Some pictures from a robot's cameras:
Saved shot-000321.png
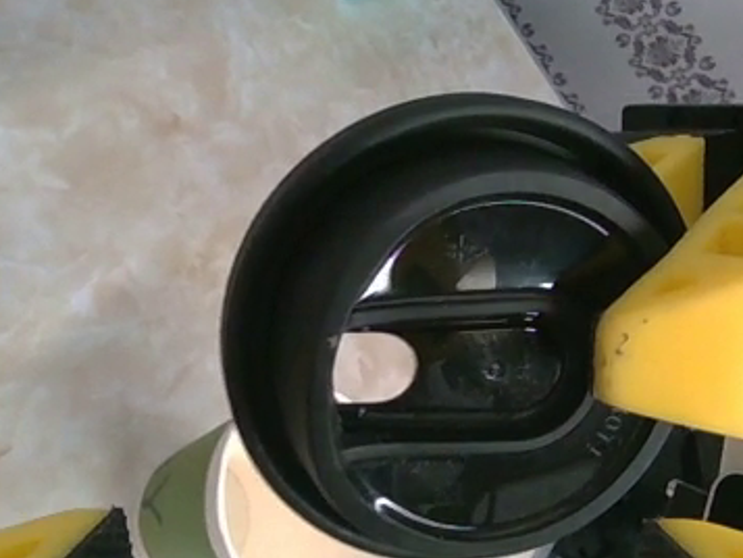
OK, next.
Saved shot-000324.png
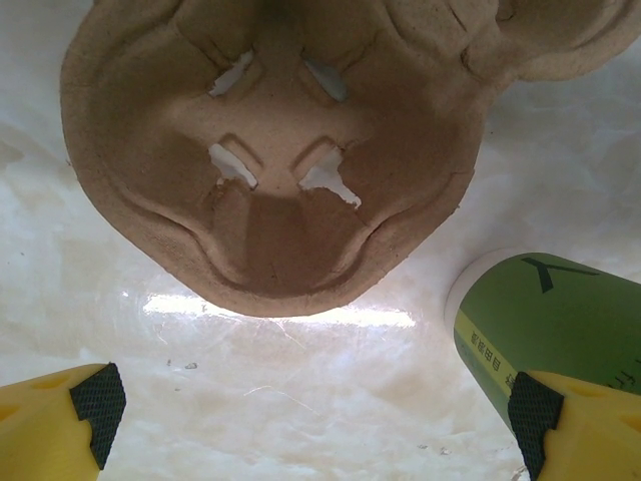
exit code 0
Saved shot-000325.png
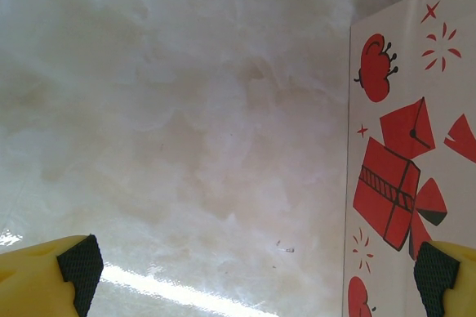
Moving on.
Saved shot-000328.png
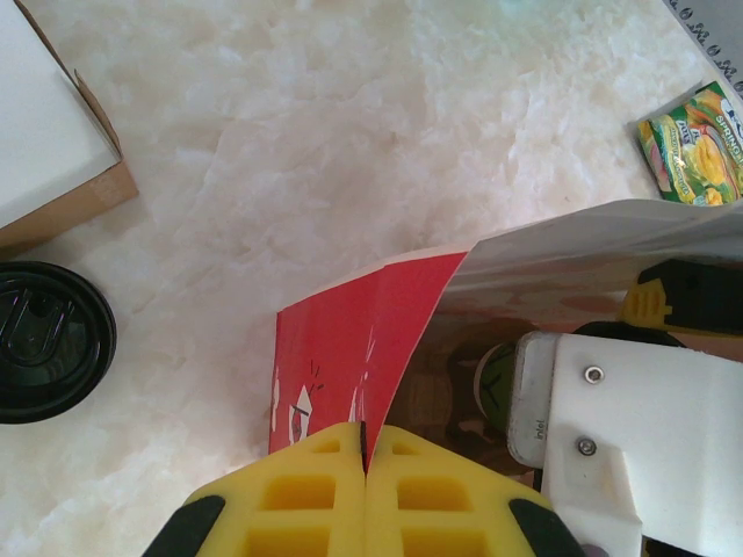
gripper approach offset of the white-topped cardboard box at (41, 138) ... 0.20 meters.
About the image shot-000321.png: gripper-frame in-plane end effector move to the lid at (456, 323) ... 0.01 meters right, then 0.00 meters up.
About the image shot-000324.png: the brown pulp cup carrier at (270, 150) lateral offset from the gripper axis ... 0.02 meters left.
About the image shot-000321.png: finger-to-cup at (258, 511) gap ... 0.24 meters.
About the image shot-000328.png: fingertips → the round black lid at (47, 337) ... 0.25 meters.
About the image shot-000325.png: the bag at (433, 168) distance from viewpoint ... 0.14 meters.
